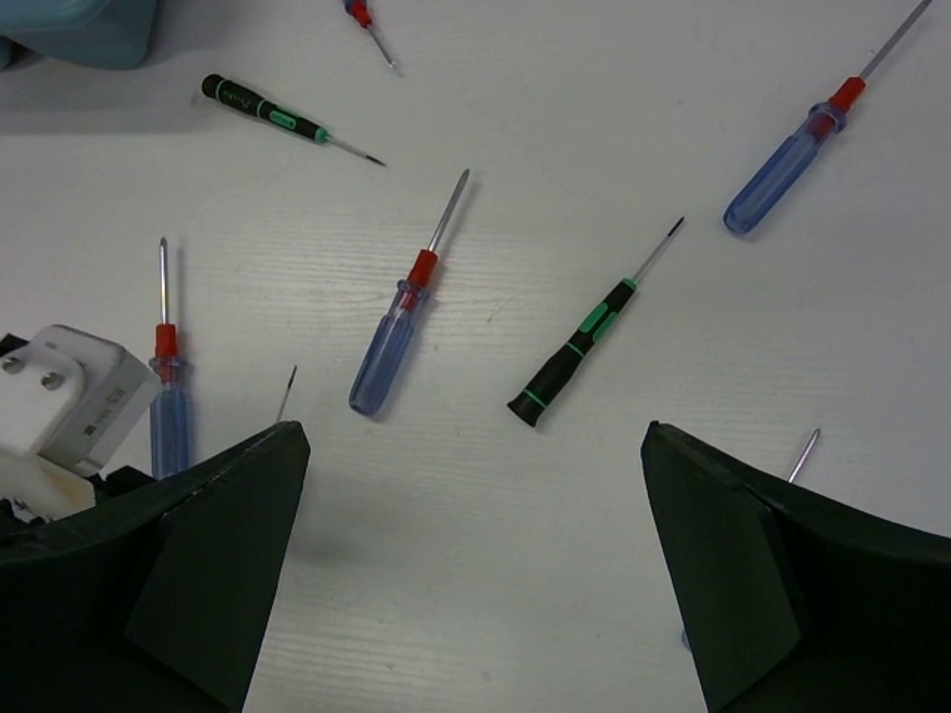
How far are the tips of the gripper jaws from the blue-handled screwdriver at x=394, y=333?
196mm
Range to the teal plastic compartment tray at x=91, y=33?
364mm
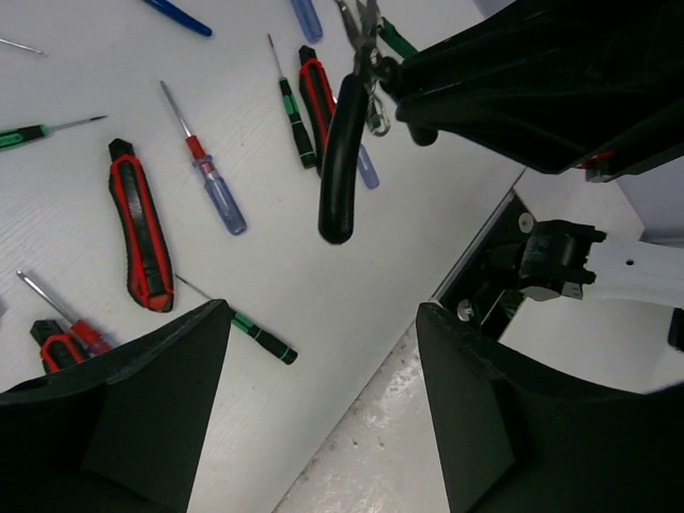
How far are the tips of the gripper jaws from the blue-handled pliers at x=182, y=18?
376mm
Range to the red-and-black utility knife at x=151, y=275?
372mm
